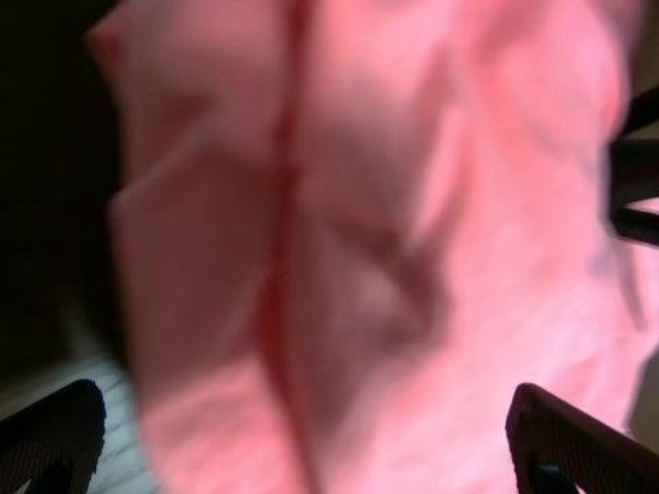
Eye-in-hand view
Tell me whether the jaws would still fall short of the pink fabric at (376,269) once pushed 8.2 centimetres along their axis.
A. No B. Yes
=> A
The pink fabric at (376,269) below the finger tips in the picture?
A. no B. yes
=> A
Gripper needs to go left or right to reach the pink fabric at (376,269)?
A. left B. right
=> B
